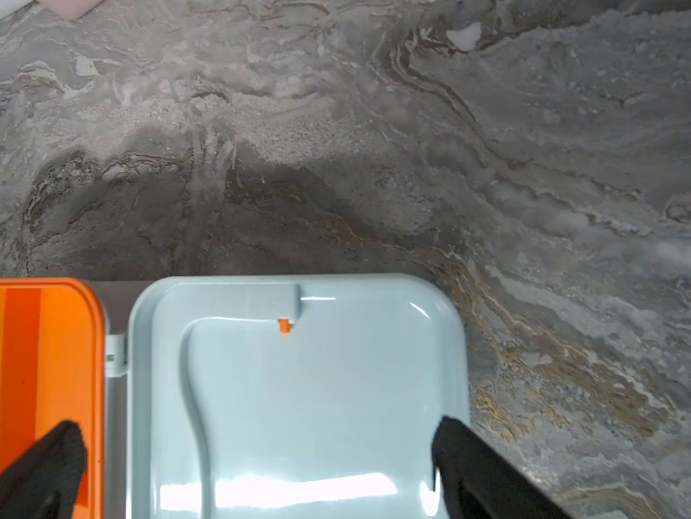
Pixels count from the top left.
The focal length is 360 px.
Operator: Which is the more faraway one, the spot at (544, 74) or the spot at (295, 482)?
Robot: spot at (544, 74)
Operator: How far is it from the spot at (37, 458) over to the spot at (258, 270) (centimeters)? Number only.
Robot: 22.2
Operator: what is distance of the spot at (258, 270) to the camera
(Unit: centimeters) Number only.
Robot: 28.7
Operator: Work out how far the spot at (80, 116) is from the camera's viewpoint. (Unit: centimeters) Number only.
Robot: 31.7
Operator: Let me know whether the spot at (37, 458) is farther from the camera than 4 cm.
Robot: yes
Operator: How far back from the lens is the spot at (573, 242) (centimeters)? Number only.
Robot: 26.0
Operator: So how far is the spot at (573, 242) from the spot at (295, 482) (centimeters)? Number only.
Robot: 21.4
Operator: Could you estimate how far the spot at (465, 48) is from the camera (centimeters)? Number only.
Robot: 27.2
